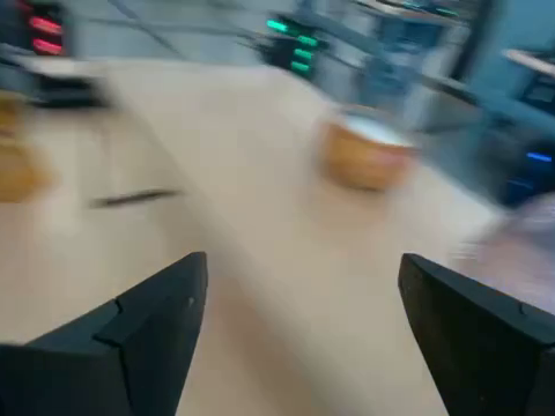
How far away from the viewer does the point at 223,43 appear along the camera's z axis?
12.453ft

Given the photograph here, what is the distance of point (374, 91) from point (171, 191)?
10.394 feet

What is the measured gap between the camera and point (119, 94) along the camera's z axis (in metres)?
0.266

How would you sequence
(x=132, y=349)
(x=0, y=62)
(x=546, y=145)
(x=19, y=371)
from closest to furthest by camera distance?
1. (x=19, y=371)
2. (x=132, y=349)
3. (x=0, y=62)
4. (x=546, y=145)

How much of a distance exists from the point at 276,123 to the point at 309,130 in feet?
0.087

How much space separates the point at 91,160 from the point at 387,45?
122.05 inches

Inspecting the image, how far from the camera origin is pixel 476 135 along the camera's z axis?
2.849 m

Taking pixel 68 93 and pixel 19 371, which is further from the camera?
pixel 68 93

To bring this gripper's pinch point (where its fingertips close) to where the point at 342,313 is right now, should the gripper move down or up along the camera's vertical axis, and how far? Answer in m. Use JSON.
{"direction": "down", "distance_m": 0.025}

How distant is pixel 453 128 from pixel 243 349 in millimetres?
3572

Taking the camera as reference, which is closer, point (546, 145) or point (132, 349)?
point (132, 349)

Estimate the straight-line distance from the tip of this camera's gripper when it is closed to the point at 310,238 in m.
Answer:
0.078

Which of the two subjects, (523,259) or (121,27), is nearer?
(523,259)

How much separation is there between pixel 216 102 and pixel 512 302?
0.867ft

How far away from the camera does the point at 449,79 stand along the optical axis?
13.380 ft

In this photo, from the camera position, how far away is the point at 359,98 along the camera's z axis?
11.113 feet

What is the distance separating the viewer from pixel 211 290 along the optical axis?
13.11 inches

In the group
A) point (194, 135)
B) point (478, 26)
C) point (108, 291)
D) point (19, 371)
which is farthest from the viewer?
point (478, 26)

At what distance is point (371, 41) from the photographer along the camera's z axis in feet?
10.336

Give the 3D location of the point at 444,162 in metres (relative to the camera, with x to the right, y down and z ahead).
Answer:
(1.220, -0.334, 2.746)

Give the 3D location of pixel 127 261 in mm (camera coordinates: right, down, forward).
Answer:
(-134, 48, 334)

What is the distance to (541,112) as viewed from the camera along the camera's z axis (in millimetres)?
2459

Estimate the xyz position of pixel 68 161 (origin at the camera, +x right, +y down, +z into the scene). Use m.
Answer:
(-0.240, -0.054, 0.425)

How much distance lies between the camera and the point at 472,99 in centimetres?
398.4

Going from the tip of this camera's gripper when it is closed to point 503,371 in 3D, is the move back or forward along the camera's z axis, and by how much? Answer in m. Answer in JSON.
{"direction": "back", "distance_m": 0.043}

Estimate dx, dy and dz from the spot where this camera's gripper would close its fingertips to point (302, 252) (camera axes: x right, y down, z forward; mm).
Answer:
(3, 3, 67)

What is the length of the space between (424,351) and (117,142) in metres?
0.471
